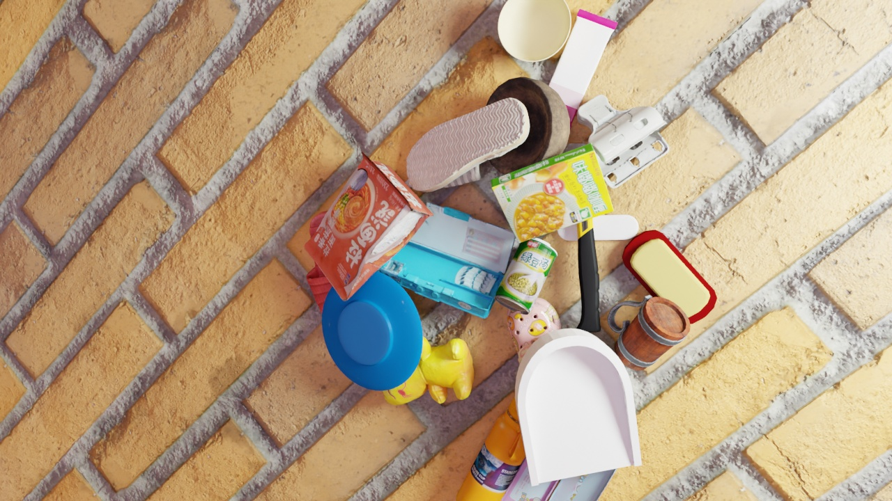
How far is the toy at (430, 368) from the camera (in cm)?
117.4
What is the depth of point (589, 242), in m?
1.07
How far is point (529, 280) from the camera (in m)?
1.06
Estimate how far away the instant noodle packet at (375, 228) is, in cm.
114.7
